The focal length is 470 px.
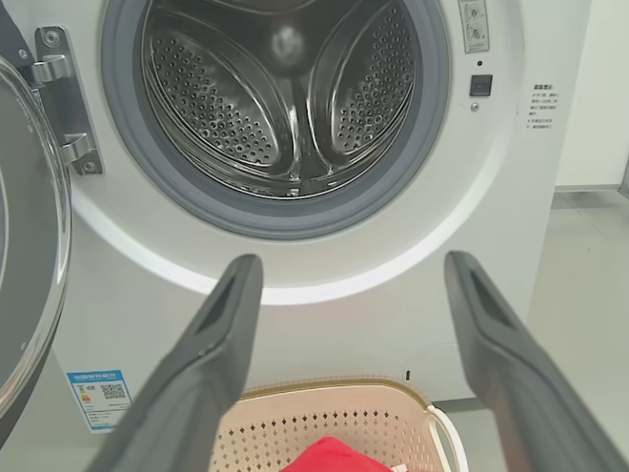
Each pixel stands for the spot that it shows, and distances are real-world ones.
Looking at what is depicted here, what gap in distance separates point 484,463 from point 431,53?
1.629 ft

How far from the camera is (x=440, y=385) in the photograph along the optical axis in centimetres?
66.6

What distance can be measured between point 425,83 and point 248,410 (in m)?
0.399

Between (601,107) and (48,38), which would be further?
(601,107)

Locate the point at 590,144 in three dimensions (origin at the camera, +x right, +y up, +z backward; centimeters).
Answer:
(70.6, 23.3, -112.6)

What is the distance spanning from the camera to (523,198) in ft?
1.613

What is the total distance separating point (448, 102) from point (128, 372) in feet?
1.596

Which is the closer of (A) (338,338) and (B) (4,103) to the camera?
(B) (4,103)

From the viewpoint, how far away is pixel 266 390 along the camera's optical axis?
1.750 feet

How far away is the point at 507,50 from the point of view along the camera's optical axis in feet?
1.387

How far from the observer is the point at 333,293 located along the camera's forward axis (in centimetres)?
54.3

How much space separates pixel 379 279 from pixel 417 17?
0.923 feet

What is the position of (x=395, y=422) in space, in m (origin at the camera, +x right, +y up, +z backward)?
(0.088, -0.203, -0.507)

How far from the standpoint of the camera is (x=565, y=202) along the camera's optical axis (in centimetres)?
127.2

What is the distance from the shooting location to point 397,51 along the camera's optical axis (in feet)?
1.529

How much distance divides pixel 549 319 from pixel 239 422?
0.616m

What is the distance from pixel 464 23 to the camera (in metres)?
0.412

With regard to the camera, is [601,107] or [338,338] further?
[601,107]

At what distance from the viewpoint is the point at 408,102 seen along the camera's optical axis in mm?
461

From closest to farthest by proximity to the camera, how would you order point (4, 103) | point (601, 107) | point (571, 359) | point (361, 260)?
point (4, 103), point (361, 260), point (571, 359), point (601, 107)

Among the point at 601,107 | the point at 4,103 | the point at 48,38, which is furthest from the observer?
the point at 601,107

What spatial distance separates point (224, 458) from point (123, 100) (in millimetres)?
402

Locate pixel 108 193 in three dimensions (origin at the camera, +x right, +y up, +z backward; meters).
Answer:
(-0.206, 0.043, -0.476)
